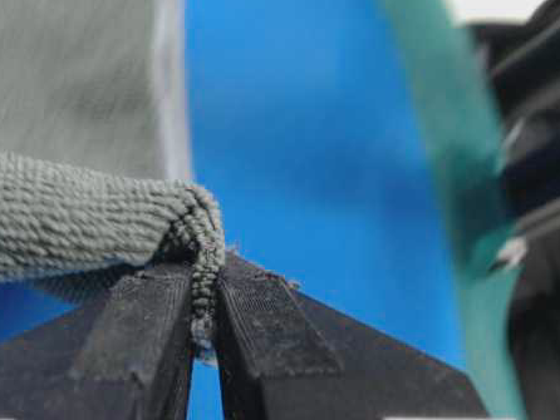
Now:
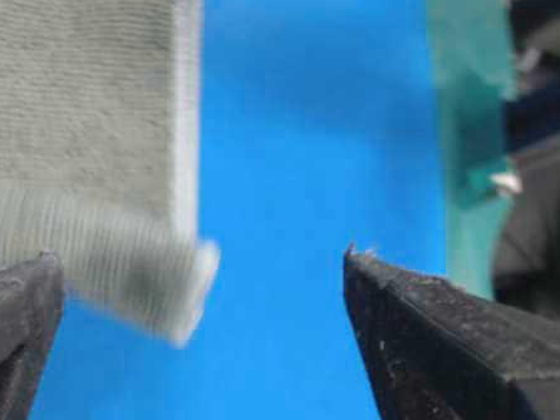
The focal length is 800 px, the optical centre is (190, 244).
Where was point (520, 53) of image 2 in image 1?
[509, 124]
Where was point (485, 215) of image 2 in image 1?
[494, 285]
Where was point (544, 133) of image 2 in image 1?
[547, 196]
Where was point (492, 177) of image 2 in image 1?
[498, 246]
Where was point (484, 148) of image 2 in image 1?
[485, 218]
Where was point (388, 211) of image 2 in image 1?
[394, 286]
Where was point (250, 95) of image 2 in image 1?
[244, 174]
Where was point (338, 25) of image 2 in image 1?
[326, 103]
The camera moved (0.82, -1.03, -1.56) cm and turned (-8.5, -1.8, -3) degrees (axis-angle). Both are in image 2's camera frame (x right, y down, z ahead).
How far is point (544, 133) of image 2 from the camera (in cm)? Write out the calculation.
Match in image 1: (547, 196)
Lens distortion: small
With the camera's turn undone = (547, 196) rotated by (8.5, 1.8, 3) degrees = (590, 94)
Parallax in x = 590 - 544 = 46 px
Pixels from centre = 590 - 190 = 400 px
Depth = (focal length * move right - pixels from centre * move ahead) / parallax = (800 * 0.82 - 400 * (-1.56)) / 46 = (656 - (-624)) / 46 = 1280 / 46 = 27.8 cm
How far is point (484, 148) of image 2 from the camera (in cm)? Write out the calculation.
Match in image 1: (485, 218)
Lens distortion: small
With the camera's turn undone = (485, 218) rotated by (8.5, 1.8, 3) degrees = (523, 113)
Parallax in x = 523 - 484 = 39 px
Pixels from centre = 523 - 190 = 333 px
Depth = (focal length * move right - pixels from centre * move ahead) / parallax = (800 * 0.82 - 333 * (-1.56)) / 39 = (656 - (-519.48)) / 39 = 1175.48 / 39 = 30.1 cm
